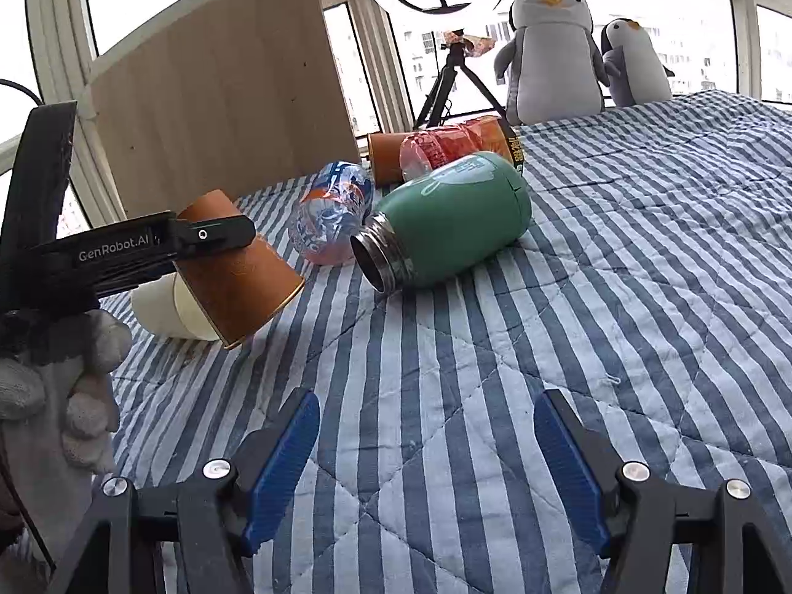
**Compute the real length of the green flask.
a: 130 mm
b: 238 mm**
a

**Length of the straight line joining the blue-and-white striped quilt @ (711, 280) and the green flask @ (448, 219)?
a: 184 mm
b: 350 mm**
a

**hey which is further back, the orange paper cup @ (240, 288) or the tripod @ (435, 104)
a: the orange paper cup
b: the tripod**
b

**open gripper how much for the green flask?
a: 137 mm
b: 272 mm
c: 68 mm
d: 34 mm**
c

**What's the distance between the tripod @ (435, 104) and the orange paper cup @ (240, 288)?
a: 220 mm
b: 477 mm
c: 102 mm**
b

